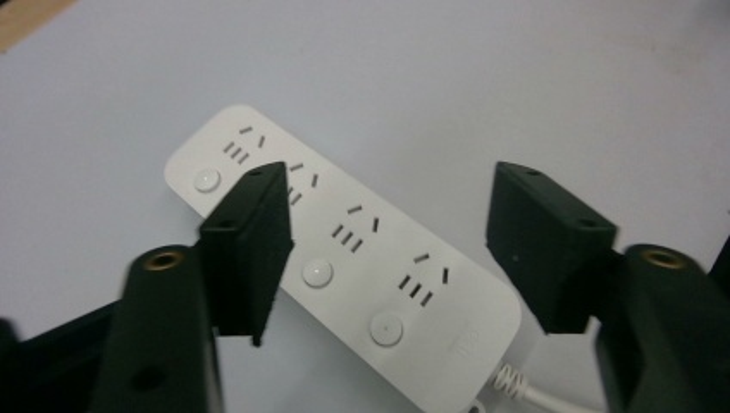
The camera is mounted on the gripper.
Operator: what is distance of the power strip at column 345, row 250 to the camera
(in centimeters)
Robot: 18.4cm or so.
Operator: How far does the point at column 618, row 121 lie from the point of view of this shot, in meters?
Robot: Roughly 0.237m from the viewpoint.
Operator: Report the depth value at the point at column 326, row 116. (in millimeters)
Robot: Estimated at 259mm.
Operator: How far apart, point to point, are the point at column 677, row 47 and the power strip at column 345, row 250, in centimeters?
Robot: Just about 27.4cm.
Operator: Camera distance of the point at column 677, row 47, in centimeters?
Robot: Its depth is about 25.8cm.
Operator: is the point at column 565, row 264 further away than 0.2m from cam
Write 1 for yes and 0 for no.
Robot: 0
